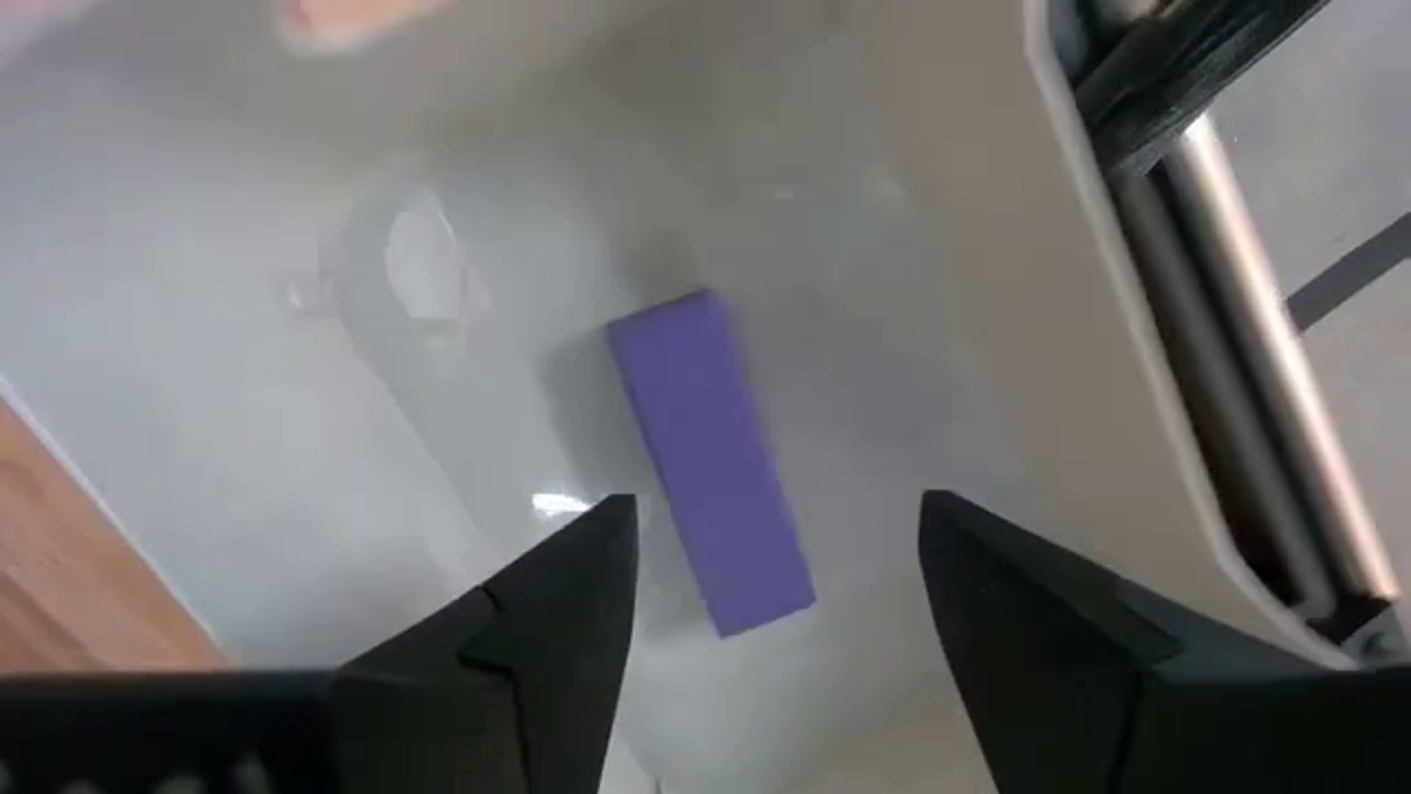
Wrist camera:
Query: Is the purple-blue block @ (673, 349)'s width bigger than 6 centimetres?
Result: No.
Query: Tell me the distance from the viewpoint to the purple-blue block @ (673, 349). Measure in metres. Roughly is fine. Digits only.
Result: 0.15
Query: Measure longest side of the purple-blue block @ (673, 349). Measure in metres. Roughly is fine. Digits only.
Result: 0.08
